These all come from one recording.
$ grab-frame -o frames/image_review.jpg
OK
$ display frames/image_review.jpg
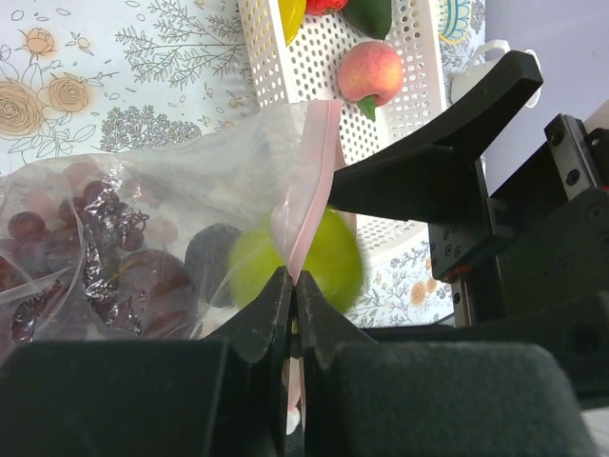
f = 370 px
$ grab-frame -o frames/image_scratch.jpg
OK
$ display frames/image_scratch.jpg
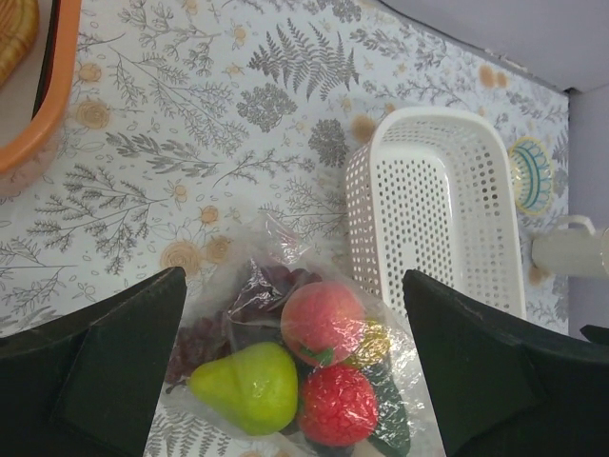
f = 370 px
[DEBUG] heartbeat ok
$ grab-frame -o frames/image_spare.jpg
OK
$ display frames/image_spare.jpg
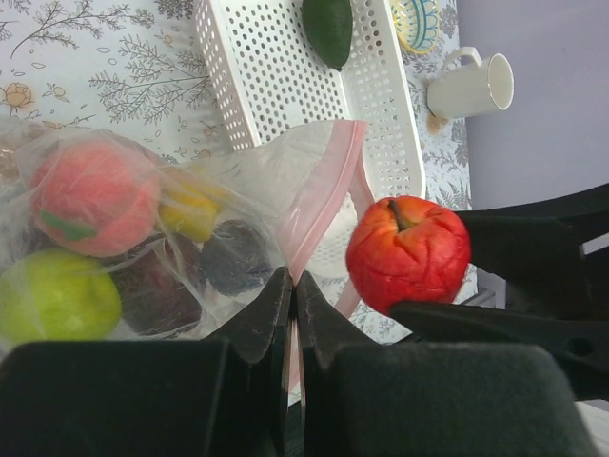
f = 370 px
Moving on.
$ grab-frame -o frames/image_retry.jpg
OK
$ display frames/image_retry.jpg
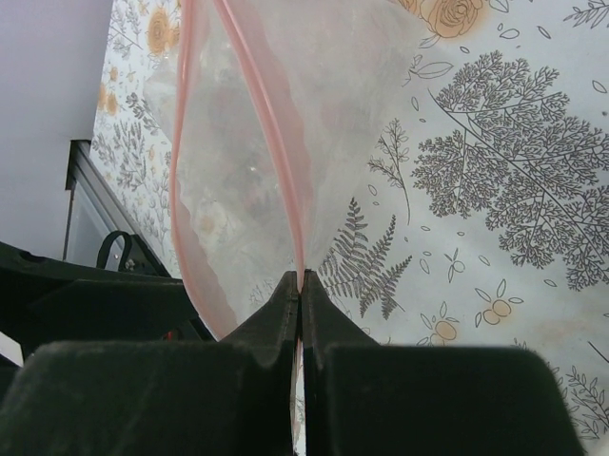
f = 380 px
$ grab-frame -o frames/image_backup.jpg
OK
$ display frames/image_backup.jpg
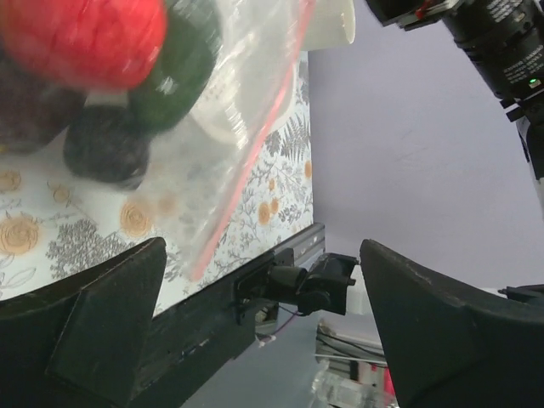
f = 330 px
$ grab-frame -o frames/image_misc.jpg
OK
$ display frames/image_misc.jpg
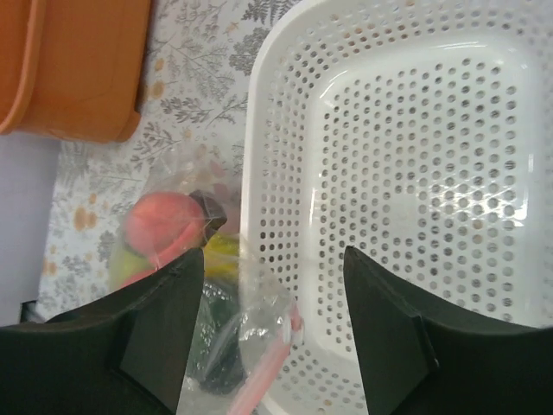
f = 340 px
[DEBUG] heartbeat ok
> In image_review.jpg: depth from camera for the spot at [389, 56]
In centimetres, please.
roughly 41.1 cm
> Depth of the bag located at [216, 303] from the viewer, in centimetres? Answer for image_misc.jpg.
roughly 29.8 cm
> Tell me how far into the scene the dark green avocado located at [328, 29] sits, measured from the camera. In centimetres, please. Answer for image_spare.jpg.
roughly 43.5 cm
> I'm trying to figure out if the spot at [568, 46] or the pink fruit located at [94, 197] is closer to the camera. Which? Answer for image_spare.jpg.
the pink fruit located at [94, 197]
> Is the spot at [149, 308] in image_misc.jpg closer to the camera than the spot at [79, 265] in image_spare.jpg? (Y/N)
Y
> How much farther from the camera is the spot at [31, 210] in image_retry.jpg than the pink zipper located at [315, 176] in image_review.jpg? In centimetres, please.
45.5 cm
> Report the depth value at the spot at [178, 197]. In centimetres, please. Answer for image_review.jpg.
roughly 29.4 cm
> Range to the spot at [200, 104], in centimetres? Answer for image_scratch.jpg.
roughly 39.2 cm
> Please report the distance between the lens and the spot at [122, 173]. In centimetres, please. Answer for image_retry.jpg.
roughly 48.9 cm
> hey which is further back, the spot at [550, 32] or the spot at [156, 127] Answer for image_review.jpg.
the spot at [550, 32]
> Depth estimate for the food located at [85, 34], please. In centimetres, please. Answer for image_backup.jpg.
roughly 14.2 cm
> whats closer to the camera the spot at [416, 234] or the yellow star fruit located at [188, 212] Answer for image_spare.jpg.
the spot at [416, 234]
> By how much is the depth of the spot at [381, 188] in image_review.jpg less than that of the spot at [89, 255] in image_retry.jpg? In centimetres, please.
41.4 cm
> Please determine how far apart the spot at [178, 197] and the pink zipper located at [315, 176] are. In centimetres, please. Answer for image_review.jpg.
roughly 18.1 cm
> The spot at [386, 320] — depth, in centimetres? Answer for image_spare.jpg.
roughly 58.8 cm
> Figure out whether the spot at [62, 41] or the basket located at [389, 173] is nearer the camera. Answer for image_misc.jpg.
the basket located at [389, 173]
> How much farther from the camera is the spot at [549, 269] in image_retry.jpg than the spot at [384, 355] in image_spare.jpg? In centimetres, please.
15.4 cm
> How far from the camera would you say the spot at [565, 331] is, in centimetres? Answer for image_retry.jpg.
roughly 18.6 cm
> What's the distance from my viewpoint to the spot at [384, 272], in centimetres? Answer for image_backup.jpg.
roughly 12.1 cm
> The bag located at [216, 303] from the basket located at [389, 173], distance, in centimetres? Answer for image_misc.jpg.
roughly 19.7 cm
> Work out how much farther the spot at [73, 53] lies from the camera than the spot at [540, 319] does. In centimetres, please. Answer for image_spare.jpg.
roughly 15.8 cm
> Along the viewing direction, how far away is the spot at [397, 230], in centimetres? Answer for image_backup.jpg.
roughly 73.9 cm
